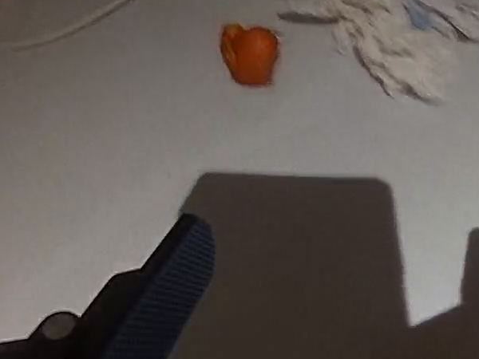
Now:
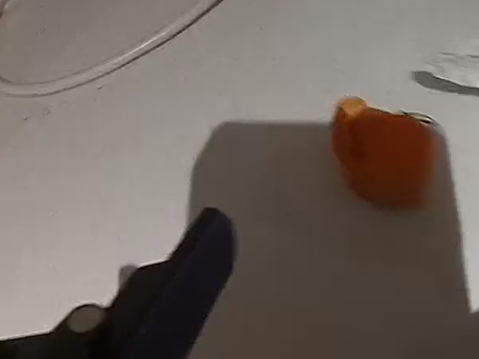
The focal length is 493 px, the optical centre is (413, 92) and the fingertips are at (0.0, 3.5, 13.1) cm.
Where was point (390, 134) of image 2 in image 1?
[253, 41]
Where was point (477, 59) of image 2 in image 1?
out of view
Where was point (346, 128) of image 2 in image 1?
[228, 43]
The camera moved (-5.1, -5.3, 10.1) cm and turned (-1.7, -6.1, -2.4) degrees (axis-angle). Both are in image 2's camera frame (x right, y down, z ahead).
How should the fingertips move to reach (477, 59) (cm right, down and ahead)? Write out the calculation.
Match in image 1: out of view, so can't triangulate
Depth ~ 17.7 cm
Right of the camera = (x - centre x) * depth / focal length = (477 - 413) * 17.7 / 493 = 2.3 cm
Down from the camera = (y - centre y) * depth / focal length = (59 - 92) * 17.7 / 493 = -1.2 cm
Offset = (right, down, depth) - fingertips = (2.3, -1.2, 17.7) - (0.0, 3.5, 13.1) = (2.3, -4.7, 4.6) cm
Between the fingers? no
